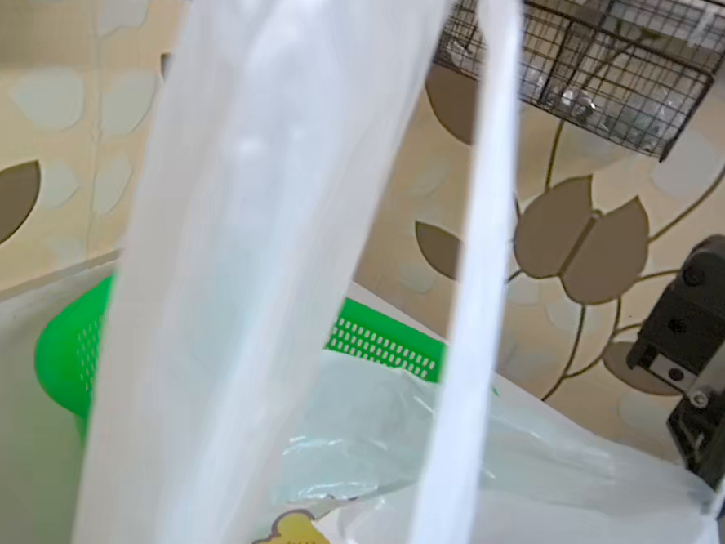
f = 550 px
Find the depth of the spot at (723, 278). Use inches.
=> Depth: 9.0 in.
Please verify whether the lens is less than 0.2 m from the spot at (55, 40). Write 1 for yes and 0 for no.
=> 0
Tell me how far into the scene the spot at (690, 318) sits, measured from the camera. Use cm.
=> 24.4 cm from the camera.
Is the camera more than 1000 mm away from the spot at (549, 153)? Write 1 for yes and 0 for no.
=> 0
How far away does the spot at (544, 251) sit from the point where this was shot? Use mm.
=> It's 750 mm away.
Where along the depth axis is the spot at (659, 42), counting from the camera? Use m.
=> Somewhere near 0.611 m.
